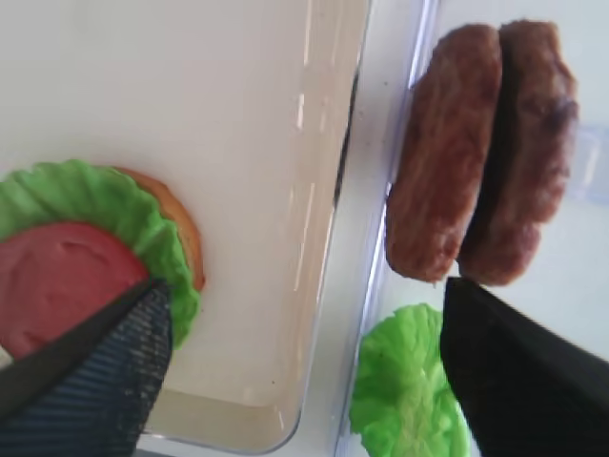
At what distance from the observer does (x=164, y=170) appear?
0.763ft

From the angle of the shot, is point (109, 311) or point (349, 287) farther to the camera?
point (349, 287)

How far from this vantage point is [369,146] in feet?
0.73

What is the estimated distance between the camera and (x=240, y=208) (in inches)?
9.26

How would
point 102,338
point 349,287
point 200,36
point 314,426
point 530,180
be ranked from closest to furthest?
point 102,338 → point 530,180 → point 200,36 → point 349,287 → point 314,426

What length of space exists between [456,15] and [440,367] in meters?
0.15

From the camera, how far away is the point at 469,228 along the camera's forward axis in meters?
0.15

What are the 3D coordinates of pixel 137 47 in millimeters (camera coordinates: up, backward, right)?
(84, -215, -77)

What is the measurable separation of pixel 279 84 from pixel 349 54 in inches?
1.36

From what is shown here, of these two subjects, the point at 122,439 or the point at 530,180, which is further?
the point at 530,180

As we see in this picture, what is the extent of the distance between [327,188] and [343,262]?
4.1 cm

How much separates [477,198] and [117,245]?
0.529ft

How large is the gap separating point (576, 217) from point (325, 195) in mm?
120

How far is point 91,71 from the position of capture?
0.725 ft

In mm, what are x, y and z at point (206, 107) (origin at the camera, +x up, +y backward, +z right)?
(58, -221, -47)

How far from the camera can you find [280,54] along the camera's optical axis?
8.31 inches

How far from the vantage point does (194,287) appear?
0.23 metres

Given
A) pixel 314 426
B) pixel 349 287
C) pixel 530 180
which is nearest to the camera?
pixel 530 180

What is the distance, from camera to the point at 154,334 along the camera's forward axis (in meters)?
0.11

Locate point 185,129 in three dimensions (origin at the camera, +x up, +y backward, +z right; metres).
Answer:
(0.048, -0.225, -0.058)

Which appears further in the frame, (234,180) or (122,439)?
(234,180)

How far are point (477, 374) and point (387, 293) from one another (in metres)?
0.14

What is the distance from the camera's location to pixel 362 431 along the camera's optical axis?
0.843ft
